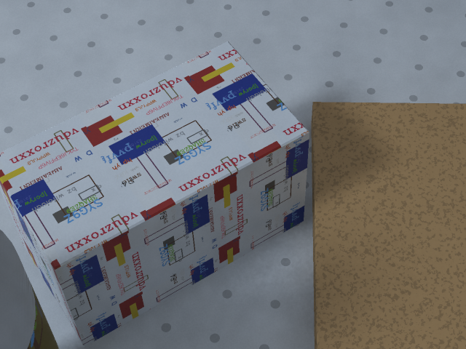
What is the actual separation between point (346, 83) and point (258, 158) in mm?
145

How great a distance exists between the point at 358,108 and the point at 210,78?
0.326 feet

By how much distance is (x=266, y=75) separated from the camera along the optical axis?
538 millimetres

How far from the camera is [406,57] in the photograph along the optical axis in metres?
0.543

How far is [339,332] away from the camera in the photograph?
1.369ft

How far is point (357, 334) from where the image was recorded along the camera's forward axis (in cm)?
41.6

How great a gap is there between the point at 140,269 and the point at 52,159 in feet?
0.210

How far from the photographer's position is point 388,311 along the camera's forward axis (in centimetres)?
42.3

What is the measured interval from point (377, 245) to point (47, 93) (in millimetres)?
218

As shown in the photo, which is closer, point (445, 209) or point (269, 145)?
point (269, 145)

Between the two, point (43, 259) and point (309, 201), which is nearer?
point (43, 259)

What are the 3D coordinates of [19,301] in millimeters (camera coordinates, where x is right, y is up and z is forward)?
(-70, -41, 295)

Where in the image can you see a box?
(156, 188)

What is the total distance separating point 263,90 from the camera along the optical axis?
429 millimetres

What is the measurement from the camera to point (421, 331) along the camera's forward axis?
416 millimetres

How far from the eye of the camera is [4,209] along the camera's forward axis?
1.598 ft

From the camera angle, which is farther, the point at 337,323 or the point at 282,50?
the point at 282,50

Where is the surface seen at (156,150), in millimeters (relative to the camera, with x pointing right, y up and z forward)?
(-35, 11, 410)
